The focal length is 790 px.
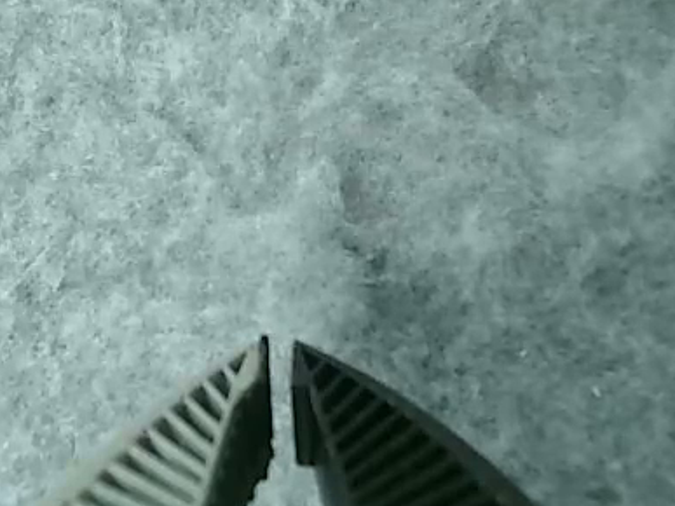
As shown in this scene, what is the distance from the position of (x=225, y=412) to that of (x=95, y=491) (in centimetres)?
2.1

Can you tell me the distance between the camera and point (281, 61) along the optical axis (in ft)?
0.49

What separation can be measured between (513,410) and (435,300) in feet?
0.07

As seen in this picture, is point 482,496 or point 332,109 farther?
point 332,109

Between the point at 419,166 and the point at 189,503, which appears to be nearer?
the point at 189,503

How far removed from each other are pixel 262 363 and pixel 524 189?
54 millimetres

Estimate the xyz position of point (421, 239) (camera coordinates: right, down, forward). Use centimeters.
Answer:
(1.5, -0.2, 14.2)

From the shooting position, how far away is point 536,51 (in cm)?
14.0

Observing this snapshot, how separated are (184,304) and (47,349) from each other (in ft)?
0.10

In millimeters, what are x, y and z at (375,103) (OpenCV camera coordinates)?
(7, -27, 145)

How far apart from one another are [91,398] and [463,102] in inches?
3.63

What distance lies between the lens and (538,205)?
13.7cm

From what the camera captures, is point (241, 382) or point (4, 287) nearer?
point (241, 382)

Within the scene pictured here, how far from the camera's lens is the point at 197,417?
0.360 ft

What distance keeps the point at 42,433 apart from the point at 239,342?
4.6cm

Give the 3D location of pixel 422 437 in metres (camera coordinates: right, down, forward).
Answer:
(0.011, 0.024, 0.106)

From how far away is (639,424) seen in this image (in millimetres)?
132

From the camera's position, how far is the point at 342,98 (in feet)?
0.48

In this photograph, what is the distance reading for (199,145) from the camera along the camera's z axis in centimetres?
15.5

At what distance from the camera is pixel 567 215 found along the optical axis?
0.445ft

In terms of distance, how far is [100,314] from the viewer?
0.16 meters
